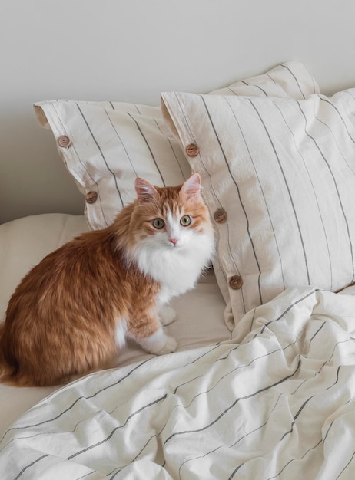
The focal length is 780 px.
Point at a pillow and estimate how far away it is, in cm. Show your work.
Position in the image: (138, 140)
Edge pixels: (67, 166), (311, 78)
Apparent size = sqrt((311 - 67)**2 + (166 - 78)**2) = 259 px
Real size ~ 56.0 cm
Distance = focal length * real size / apparent size = 780 * 56.0 / 259 = 168.6 cm
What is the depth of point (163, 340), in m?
1.537
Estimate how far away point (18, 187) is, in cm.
197.9
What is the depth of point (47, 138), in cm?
188.9
